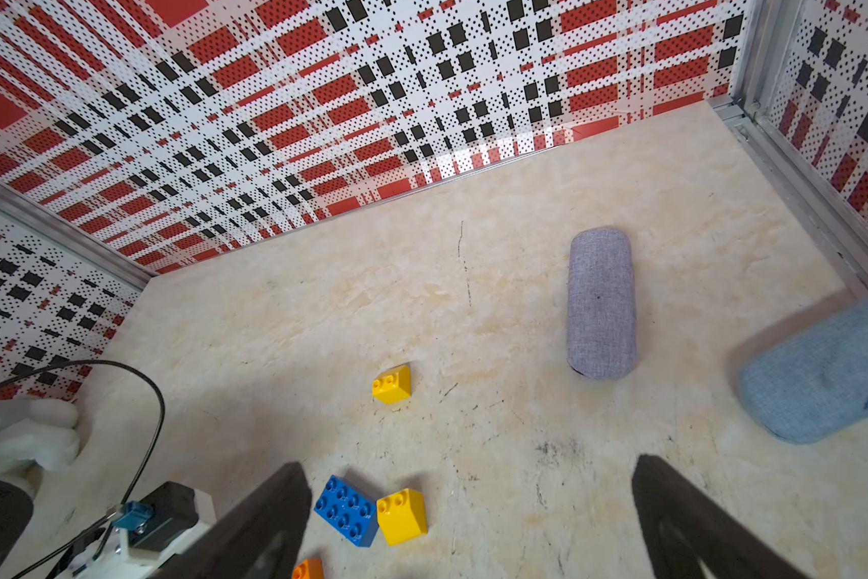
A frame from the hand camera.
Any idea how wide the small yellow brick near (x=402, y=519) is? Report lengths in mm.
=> 40 millimetres
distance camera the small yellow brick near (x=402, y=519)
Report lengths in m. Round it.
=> 0.30 metres
